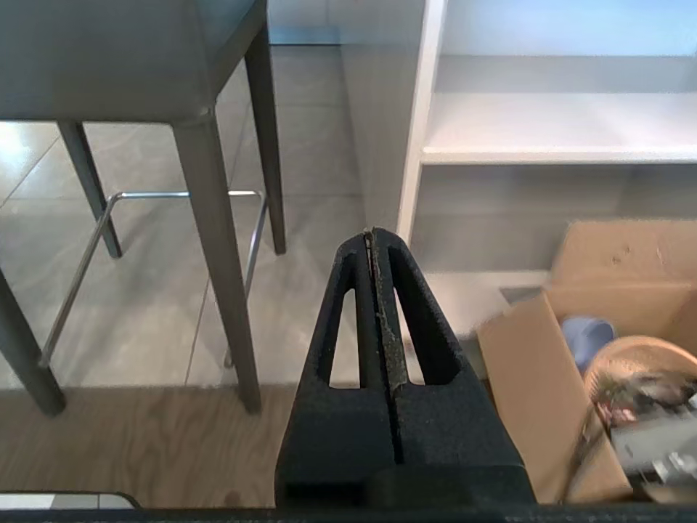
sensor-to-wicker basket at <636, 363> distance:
74.6cm
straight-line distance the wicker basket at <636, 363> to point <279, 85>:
162.0cm
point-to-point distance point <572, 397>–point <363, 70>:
84.9cm
